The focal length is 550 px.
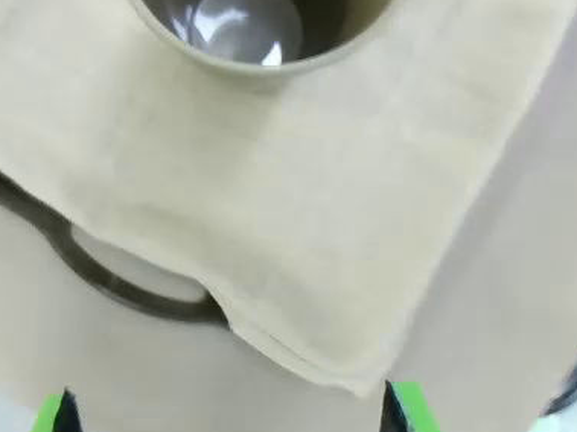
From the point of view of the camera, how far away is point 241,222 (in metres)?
0.310

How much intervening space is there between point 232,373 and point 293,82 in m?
0.177

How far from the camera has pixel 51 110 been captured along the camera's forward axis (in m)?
0.293

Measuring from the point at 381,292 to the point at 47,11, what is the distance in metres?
0.253

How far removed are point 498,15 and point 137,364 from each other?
30.7cm

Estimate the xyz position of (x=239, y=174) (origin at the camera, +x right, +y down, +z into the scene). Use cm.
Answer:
(-2.7, -2.4, 30.8)

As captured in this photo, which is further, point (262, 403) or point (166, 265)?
point (262, 403)

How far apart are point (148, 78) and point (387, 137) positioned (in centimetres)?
14.1

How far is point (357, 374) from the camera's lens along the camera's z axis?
31.3cm

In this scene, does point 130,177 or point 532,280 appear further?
point 532,280

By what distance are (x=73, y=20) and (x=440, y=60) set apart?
215 millimetres

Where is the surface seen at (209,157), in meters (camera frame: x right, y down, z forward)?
(-0.044, -0.033, 0.305)

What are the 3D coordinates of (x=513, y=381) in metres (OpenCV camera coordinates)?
(0.160, 0.114, 0.356)

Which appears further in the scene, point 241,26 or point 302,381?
point 302,381

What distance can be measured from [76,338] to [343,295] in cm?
16.3

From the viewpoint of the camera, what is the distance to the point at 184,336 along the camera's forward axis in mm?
322

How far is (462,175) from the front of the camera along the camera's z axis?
310 mm

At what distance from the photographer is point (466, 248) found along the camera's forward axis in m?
0.338

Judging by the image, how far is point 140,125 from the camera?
0.300 m

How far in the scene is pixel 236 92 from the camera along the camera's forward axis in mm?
303

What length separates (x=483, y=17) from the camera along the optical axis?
0.308m
